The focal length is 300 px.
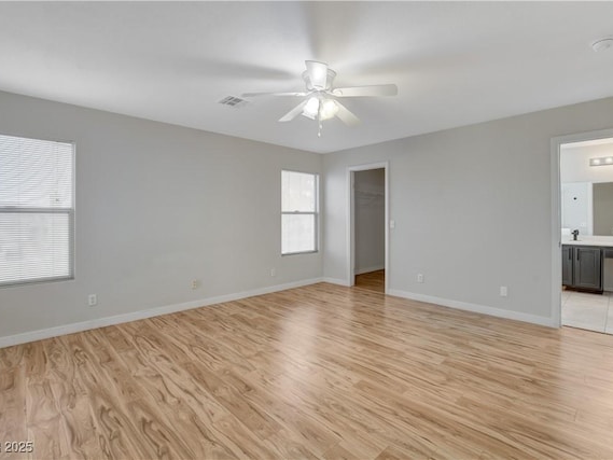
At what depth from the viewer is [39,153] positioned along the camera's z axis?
332cm

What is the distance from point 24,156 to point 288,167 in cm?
349

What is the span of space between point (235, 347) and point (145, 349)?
88 centimetres

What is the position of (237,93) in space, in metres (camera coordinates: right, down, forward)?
(-0.70, -1.41, 3.09)

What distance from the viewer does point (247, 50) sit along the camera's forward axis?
227 cm

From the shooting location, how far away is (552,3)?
5.65 feet

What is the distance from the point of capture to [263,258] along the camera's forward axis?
518cm

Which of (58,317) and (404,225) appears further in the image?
(404,225)

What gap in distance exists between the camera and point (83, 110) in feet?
11.6

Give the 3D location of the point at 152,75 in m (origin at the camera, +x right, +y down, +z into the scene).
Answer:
(-1.38, -1.39, 2.74)

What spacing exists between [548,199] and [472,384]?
2.49m

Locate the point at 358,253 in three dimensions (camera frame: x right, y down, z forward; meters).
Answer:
(1.21, 0.55, 6.86)

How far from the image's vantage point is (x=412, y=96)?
3081 millimetres

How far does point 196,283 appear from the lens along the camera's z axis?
4.44 metres

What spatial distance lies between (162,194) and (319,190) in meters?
2.97

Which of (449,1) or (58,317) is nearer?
(449,1)

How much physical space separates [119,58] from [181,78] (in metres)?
0.48

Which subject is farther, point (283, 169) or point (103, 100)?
point (283, 169)

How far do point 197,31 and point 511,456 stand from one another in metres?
3.22

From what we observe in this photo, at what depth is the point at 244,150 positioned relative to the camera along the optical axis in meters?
4.90

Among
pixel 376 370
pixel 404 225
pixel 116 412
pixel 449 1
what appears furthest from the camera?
pixel 404 225

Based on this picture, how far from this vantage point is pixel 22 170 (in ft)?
10.6

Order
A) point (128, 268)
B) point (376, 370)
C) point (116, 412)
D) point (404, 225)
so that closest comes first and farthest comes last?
point (116, 412), point (376, 370), point (128, 268), point (404, 225)
